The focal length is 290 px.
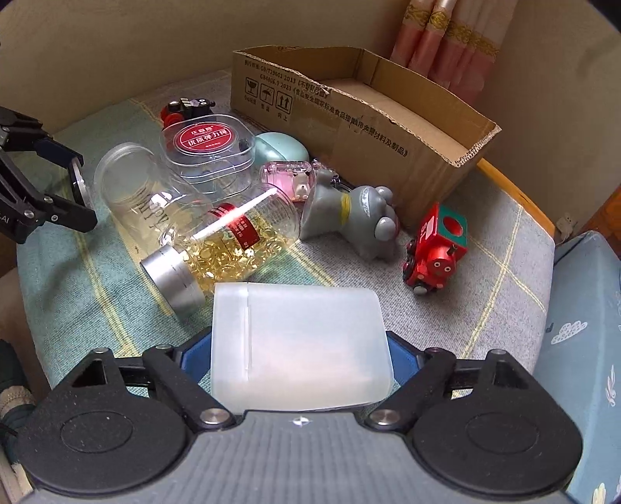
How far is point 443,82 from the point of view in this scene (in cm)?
62.6

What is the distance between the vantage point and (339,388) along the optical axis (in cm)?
10.5

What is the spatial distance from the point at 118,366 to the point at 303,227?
0.152 meters

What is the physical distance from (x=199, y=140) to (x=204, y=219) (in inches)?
3.32

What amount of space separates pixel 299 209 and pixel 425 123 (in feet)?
0.947

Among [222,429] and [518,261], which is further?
[518,261]

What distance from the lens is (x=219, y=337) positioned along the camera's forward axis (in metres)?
0.108

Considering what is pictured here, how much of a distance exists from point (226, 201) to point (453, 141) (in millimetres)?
339

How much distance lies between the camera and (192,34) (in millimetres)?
305

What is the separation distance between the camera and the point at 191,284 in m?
0.138

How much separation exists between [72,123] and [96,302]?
0.307 meters

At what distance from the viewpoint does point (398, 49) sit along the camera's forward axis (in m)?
0.559

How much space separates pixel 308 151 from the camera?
0.262m

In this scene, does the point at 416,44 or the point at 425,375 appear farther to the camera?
the point at 416,44

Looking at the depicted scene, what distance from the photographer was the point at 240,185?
0.235m

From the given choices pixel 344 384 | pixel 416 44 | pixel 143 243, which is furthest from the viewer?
pixel 416 44

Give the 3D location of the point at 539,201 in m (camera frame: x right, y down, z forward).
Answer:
(1.121, -0.301, 0.986)

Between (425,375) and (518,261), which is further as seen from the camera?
(518,261)

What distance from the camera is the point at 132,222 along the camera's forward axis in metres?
0.195

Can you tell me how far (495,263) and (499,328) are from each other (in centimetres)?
7.7

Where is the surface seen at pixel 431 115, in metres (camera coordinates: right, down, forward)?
(0.199, -0.229, 0.364)

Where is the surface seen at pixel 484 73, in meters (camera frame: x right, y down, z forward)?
(0.660, -0.690, 0.705)

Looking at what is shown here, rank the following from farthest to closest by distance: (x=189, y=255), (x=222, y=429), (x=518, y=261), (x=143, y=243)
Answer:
(x=518, y=261) → (x=143, y=243) → (x=189, y=255) → (x=222, y=429)
